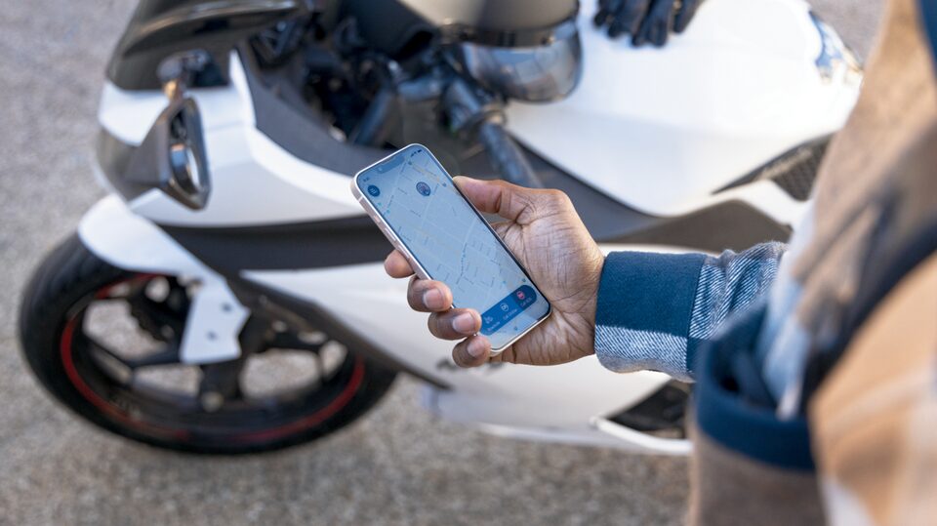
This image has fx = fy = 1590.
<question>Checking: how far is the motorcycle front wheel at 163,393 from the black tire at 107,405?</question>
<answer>About 10.1 centimeters.</answer>
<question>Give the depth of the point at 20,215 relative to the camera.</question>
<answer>I'd estimate 322.4 centimeters.</answer>
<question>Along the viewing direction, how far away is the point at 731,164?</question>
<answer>Somewhere near 199.4 centimeters.</answer>
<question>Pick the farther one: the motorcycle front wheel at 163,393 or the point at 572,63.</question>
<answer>The motorcycle front wheel at 163,393 is deeper.</answer>
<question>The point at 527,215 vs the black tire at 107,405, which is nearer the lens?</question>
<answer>That's the point at 527,215.</answer>
